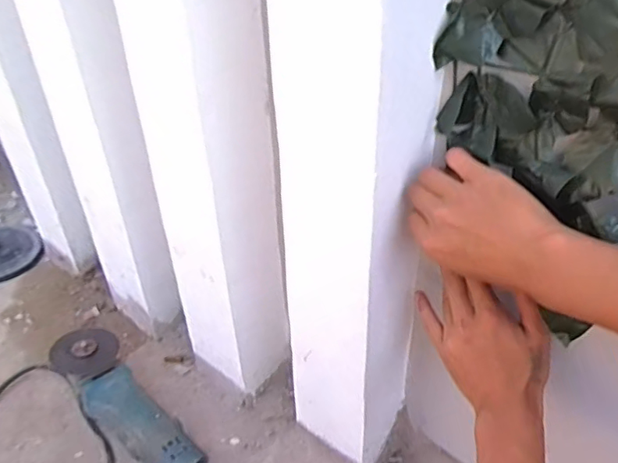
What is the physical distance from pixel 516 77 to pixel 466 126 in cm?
6.1

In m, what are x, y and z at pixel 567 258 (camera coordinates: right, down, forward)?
(0.160, 0.016, 0.334)

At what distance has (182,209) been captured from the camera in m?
0.65

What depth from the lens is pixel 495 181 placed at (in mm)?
392

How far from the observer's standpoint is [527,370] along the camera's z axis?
0.44 metres

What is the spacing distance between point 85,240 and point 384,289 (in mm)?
639

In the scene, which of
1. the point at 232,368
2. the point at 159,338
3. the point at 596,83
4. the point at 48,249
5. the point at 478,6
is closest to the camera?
the point at 596,83

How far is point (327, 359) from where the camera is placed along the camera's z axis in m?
0.59

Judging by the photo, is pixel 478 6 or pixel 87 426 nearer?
pixel 478 6

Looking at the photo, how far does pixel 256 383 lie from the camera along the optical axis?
2.520ft

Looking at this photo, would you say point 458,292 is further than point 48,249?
No

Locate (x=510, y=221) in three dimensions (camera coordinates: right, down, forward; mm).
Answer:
(137, -7, 372)

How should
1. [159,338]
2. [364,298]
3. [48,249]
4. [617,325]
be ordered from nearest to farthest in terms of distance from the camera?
[617,325] < [364,298] < [159,338] < [48,249]

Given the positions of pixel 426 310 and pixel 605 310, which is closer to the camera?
pixel 605 310

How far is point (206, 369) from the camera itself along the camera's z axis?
2.836 ft

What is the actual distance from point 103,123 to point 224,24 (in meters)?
0.26

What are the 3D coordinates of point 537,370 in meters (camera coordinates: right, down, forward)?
(0.186, 0.113, 0.440)

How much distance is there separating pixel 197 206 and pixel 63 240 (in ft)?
1.56

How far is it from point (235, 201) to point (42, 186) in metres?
0.47

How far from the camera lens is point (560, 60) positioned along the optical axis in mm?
365

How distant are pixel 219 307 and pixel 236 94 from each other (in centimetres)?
26.5

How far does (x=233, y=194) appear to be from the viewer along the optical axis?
24.26 inches

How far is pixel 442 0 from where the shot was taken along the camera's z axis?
0.40 m
